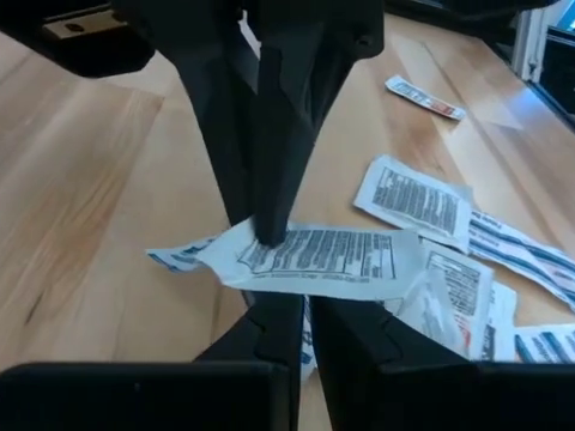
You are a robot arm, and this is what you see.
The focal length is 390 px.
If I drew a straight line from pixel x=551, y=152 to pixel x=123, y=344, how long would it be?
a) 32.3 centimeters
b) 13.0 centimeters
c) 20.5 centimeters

a

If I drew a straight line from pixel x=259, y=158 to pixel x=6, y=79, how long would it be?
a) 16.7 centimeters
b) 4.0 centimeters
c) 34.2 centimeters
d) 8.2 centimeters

a

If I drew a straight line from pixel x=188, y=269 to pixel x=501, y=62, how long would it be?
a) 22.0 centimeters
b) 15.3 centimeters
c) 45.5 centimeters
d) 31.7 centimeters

c

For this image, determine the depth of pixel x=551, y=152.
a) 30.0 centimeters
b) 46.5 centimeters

a

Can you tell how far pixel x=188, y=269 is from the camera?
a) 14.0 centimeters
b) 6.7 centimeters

a

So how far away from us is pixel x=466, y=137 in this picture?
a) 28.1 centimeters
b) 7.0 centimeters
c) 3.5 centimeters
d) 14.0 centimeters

a

